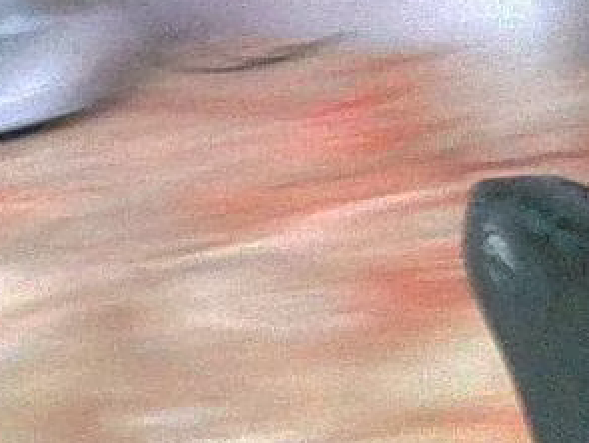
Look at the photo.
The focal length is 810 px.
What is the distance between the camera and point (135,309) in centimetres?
Point (135,309) lies at roughly 35.3 cm from the camera.

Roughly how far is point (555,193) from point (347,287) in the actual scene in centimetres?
The distance of point (555,193) from point (347,287) is about 24.6 cm.

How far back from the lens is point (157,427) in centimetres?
The camera's distance to point (157,427) comes out to 27.8 cm.

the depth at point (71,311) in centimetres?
Point (71,311) is at a depth of 36.1 cm.

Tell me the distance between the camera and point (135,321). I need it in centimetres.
The distance between the lens and point (135,321) is 34.4 cm.

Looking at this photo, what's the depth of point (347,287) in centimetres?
The camera is separated from point (347,287) by 33.6 cm.

